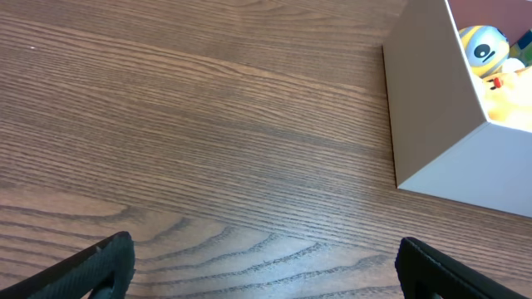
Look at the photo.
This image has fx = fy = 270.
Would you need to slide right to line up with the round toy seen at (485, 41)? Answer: yes
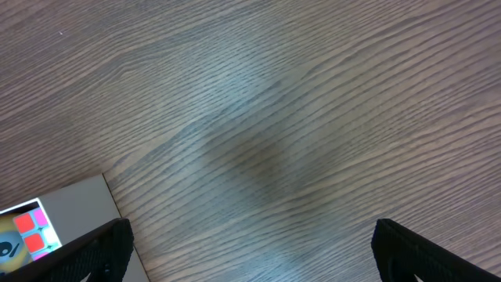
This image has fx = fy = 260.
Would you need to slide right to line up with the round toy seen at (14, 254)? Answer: no
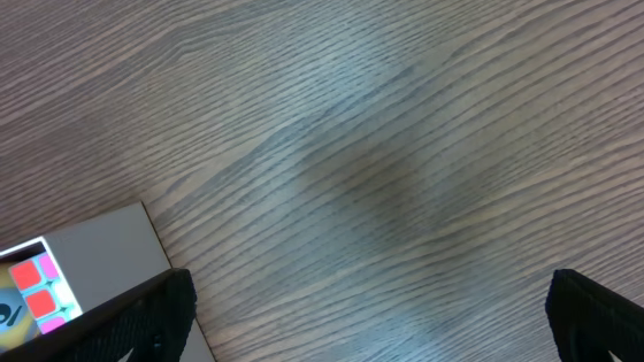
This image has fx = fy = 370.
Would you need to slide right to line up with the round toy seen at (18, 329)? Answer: no
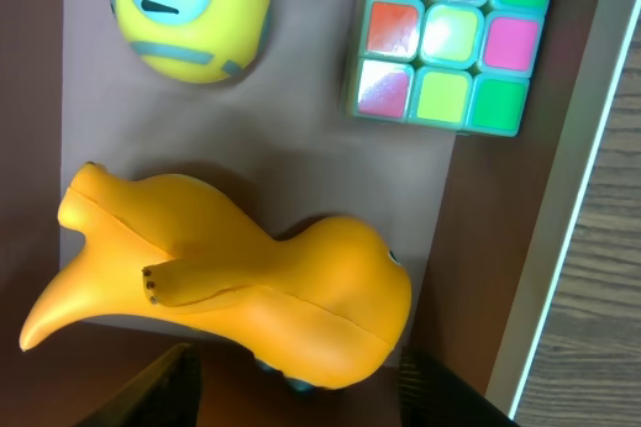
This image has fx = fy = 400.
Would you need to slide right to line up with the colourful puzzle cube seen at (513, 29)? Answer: yes
